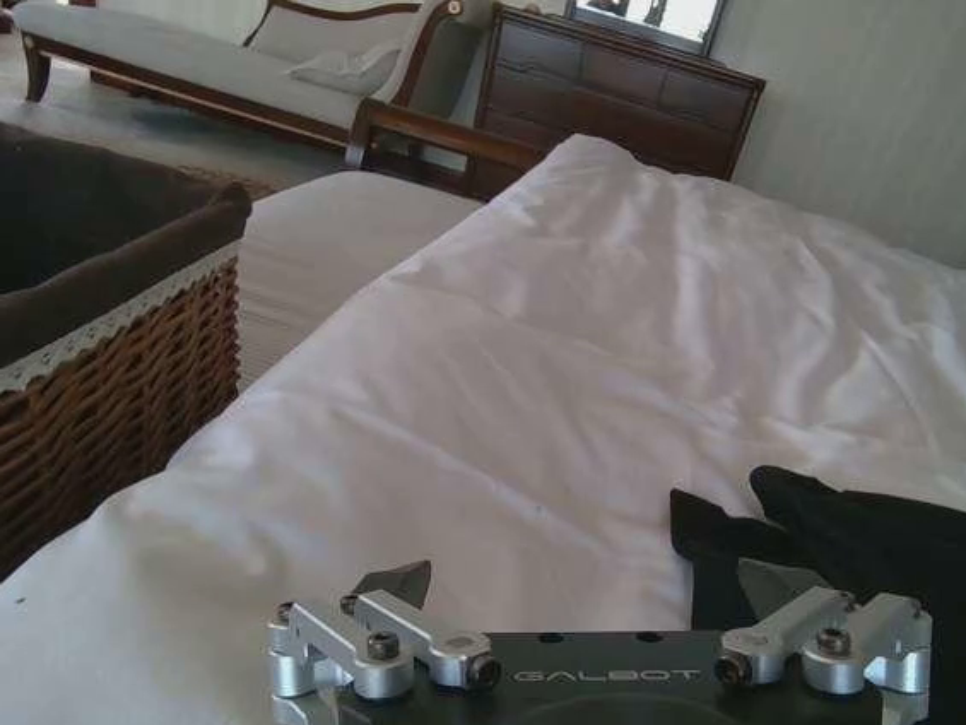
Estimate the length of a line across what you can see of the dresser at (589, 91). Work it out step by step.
Physical size ≈ 113.0 cm
Edges: (486, 68), (748, 127)
Size in pixels = √((748 - 486)² + (127 - 68)²) = 269 px
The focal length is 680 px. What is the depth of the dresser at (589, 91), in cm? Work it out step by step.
Distance from the camera = focal length × physical size / size in pixels = 680 × 113.0 / 269 = 285.7 cm
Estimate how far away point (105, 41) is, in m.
2.72
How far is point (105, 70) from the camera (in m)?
2.79
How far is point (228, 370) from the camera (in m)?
0.56
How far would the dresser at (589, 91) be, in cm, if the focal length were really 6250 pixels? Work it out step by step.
Distance from the camera = focal length × physical size / size in pixels = 6250 × 113.0 / 269 = 2625.5 cm
